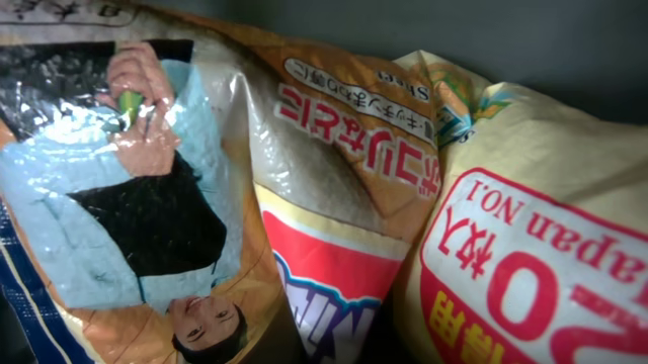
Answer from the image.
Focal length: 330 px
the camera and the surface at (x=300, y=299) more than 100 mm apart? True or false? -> false
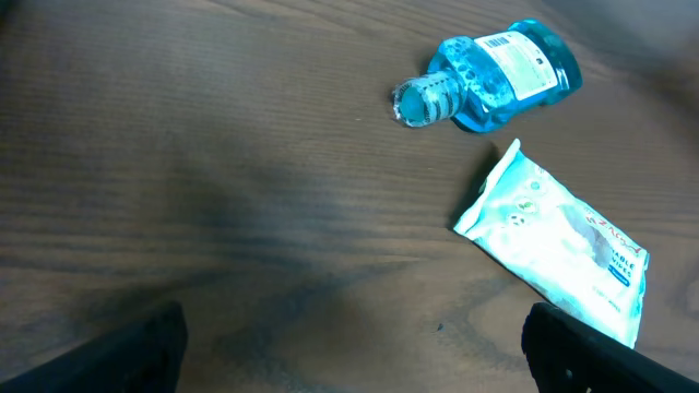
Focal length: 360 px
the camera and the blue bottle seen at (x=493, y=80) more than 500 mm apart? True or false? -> false
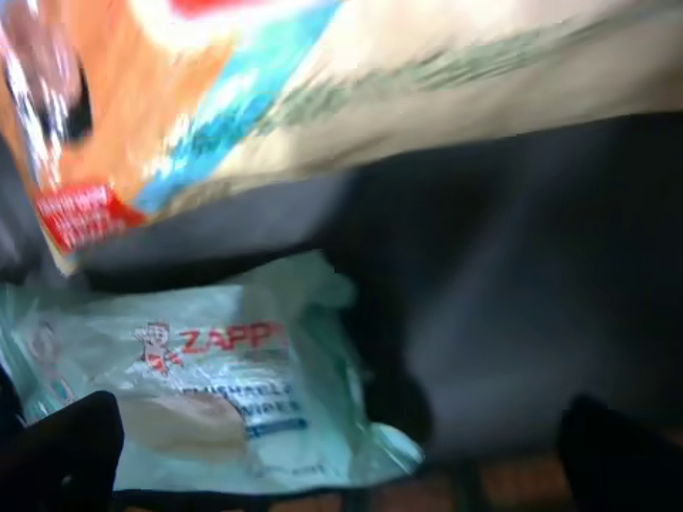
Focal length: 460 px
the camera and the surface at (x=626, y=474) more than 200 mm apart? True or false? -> false
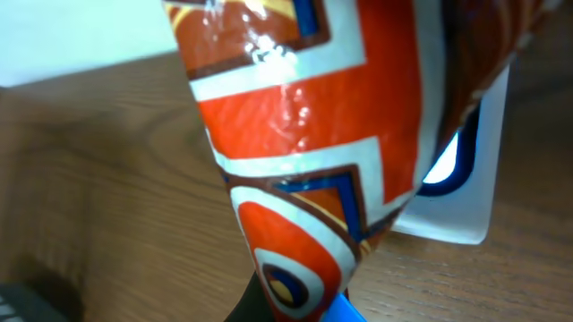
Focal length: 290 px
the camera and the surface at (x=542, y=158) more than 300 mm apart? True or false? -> false
